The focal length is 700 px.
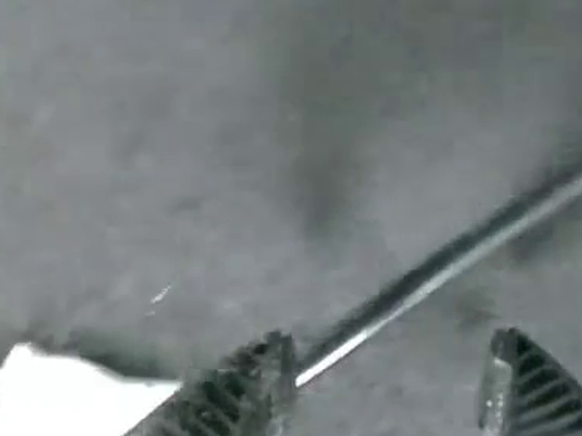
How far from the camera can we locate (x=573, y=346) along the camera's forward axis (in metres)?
0.137

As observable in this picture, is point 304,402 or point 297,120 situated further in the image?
point 304,402

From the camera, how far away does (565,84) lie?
0.118m

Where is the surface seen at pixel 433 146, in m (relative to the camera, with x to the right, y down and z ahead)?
(0.026, -0.013, 0.126)

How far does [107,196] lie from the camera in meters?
0.140

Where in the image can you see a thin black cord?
(556, 193)

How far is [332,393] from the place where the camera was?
0.495ft

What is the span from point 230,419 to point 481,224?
0.059 metres

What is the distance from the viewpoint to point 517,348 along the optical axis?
0.117 meters

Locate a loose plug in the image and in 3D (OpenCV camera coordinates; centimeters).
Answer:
[44,410], at (-5.5, 4.3, 16.2)

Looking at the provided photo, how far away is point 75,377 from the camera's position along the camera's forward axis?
157mm

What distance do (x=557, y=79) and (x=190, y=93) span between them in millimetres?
64

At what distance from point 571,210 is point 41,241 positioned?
10.4 centimetres

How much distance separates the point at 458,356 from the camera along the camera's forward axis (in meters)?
0.142

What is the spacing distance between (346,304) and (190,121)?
4.7 centimetres

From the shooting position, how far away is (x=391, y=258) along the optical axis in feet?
0.446

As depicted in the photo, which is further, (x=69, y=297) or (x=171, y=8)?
(x=69, y=297)

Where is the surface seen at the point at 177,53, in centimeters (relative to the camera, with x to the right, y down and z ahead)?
(-2.0, -2.8, 12.7)
